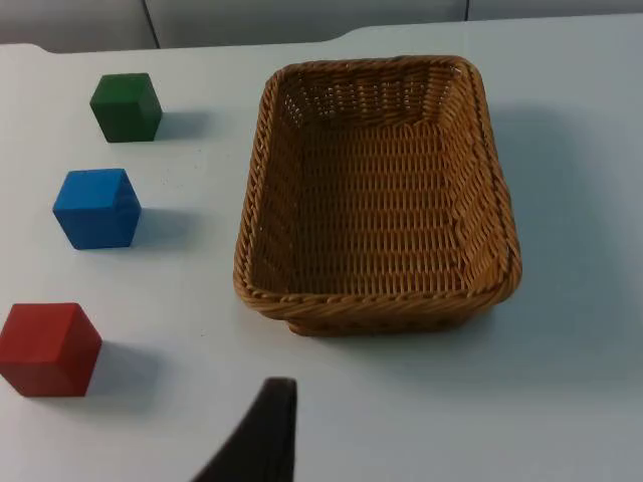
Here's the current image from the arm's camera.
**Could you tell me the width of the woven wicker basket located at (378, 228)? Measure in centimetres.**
Roughly 19.7 centimetres.

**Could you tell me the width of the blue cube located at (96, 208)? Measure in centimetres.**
Roughly 7.5 centimetres.

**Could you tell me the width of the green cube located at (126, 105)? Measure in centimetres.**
Roughly 6.9 centimetres.

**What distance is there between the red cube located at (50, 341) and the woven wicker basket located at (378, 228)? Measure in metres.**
Estimated: 0.270 metres.

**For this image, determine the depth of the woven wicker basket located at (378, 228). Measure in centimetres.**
Approximately 52.7 centimetres.

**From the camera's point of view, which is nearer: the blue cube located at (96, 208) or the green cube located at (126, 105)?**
The blue cube is nearer.

